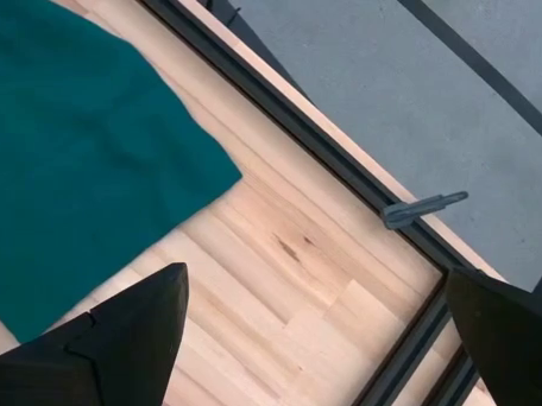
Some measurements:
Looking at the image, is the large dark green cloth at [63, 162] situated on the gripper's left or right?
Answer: Looks like left.
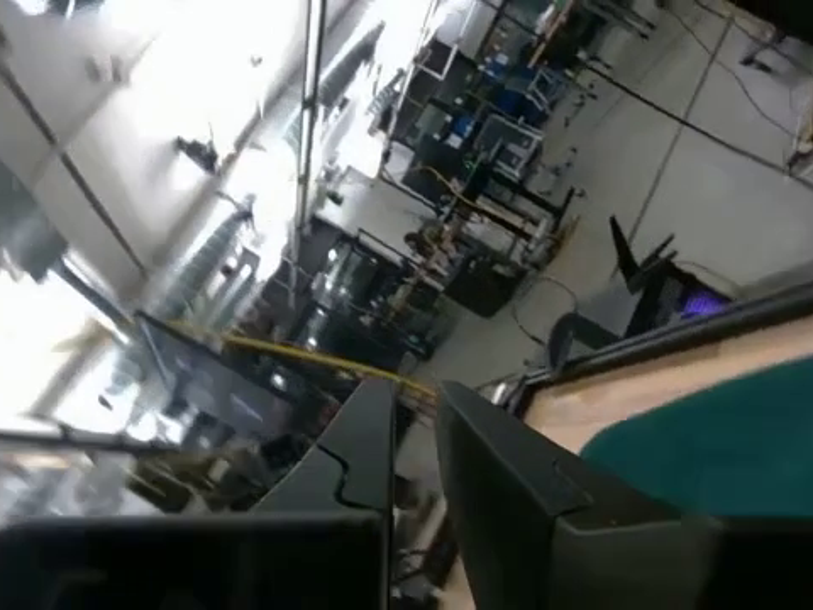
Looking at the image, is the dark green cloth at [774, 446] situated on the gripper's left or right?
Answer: Looks like right.
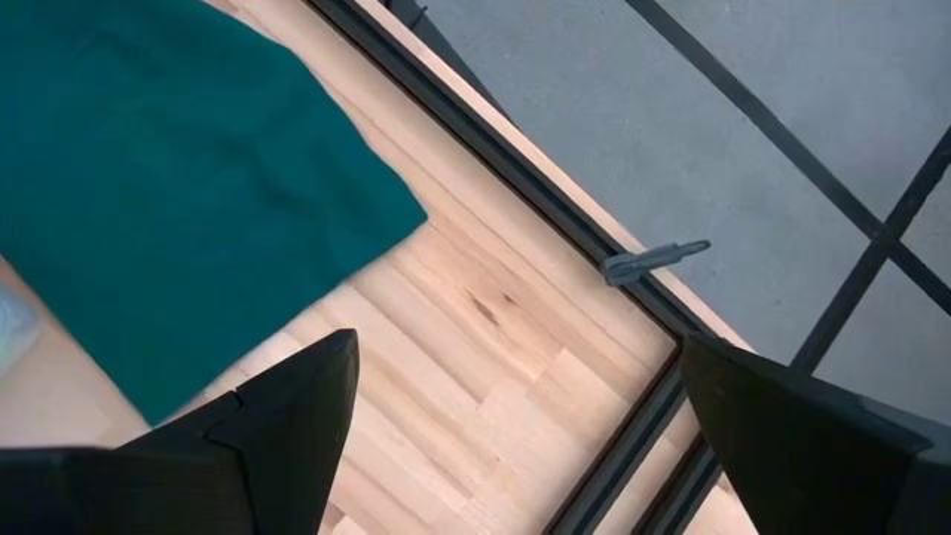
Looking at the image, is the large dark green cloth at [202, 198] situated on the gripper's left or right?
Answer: Looks like left.
